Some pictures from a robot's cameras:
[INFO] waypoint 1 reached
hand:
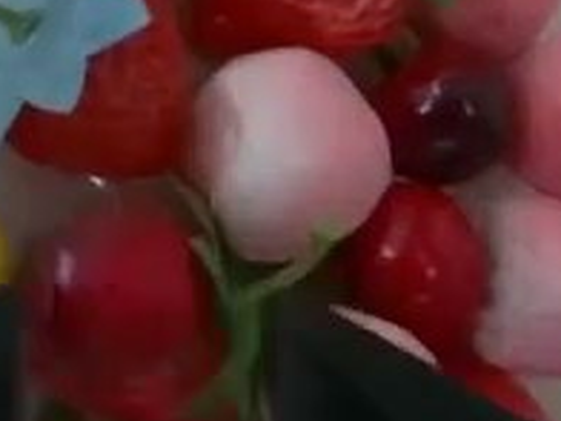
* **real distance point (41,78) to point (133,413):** 5 cm
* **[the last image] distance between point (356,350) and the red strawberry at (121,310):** 4 cm
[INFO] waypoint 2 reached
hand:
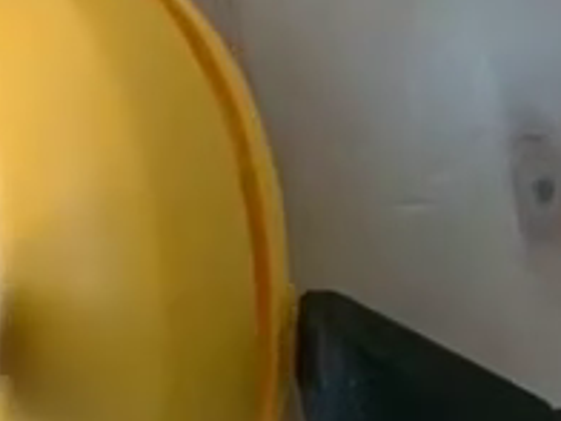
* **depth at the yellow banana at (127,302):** 11 cm
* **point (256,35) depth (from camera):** 13 cm
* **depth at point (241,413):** 12 cm
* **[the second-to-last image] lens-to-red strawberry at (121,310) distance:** 13 cm
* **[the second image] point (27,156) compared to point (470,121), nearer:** point (27,156)
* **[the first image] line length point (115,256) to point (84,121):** 2 cm
